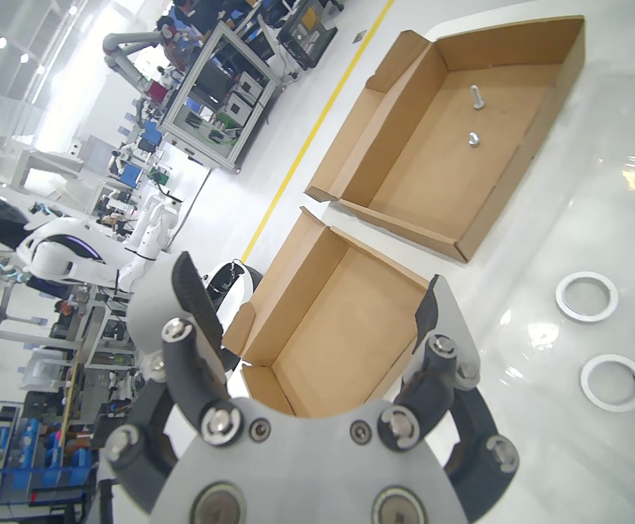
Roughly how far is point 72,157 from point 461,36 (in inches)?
236.13

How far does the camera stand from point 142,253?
100.8 centimetres

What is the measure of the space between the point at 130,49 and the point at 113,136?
2.568 m

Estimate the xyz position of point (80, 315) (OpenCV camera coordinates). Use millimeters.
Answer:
(-3096, 675, 3028)

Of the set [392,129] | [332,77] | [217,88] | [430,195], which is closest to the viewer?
[430,195]

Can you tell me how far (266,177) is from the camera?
7.671 ft

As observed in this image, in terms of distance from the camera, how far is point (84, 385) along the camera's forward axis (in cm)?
277.8

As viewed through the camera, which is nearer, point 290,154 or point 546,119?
point 546,119

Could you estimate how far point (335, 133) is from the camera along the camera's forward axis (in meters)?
1.821

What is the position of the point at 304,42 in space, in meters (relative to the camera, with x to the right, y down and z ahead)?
(-0.049, -2.265, 2.300)

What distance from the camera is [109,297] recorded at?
119.41 inches

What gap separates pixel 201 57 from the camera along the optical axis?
227.4cm

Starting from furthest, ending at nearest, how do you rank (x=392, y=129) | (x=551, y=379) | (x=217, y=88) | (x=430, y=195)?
(x=217, y=88)
(x=392, y=129)
(x=430, y=195)
(x=551, y=379)

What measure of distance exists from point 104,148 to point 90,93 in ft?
3.327

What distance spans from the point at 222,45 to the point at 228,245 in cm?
216.2

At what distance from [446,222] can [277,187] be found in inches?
77.77

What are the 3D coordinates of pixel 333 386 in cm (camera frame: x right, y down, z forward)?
(3.8, 19.3, 37.3)

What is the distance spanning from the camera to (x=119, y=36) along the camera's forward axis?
6.755 ft

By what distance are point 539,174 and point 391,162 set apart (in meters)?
0.221

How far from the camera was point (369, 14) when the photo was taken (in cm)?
204.4

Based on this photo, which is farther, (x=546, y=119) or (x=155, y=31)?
(x=155, y=31)

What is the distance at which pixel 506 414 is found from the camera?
227 mm

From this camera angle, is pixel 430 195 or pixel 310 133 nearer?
pixel 430 195
